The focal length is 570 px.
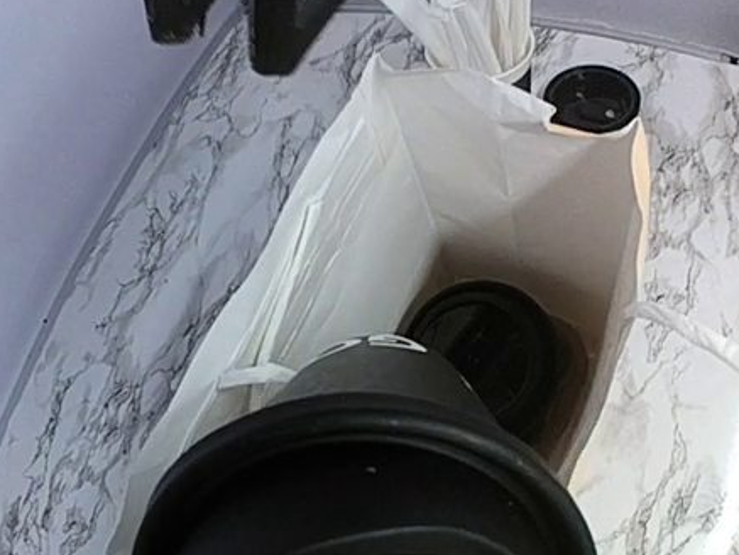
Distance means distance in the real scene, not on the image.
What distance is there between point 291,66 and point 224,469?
0.111 meters

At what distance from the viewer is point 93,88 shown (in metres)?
0.594

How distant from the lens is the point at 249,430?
3.27 inches

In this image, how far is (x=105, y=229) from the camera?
2.030 ft

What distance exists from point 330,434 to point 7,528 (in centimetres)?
60.3

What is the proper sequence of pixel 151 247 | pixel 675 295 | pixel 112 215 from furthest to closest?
pixel 112 215, pixel 151 247, pixel 675 295

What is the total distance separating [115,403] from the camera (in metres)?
0.509

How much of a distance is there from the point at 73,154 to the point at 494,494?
652 millimetres

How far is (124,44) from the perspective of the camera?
61.3 cm

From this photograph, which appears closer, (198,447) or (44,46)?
(198,447)

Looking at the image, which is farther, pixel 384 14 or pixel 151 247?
pixel 384 14

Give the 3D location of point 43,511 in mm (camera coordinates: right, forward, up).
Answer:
(-332, 479, -232)

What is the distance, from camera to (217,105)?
65.2 cm

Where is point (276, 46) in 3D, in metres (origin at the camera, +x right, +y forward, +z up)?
(-0.024, 0.141, 0.061)

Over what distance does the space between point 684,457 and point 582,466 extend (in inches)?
3.01

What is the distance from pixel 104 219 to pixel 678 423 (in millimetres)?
624

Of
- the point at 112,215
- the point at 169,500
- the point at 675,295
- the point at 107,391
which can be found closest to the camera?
the point at 169,500

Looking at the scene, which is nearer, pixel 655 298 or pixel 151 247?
pixel 655 298

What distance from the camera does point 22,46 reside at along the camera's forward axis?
1.627 ft

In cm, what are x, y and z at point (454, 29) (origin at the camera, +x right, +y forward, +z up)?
(6.6, 42.0, 19.5)

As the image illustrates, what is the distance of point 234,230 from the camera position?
55.5 cm

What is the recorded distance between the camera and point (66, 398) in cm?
53.0

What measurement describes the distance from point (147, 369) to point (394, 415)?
48.8cm
